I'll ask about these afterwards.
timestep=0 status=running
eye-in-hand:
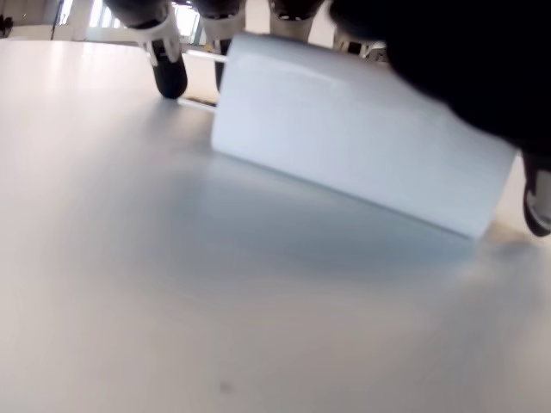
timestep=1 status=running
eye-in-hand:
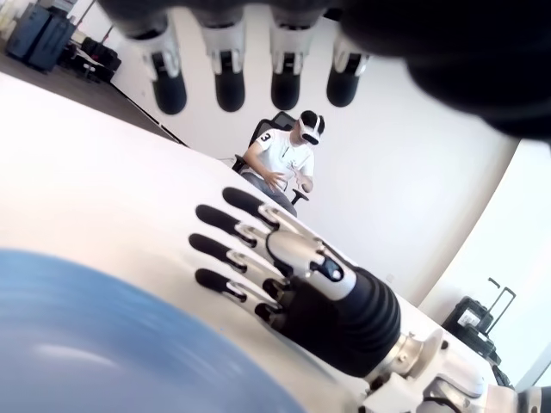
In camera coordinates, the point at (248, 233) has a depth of 0.238 meters.
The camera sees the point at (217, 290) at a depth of 0.257 meters.
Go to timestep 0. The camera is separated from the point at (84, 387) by 0.037 meters.
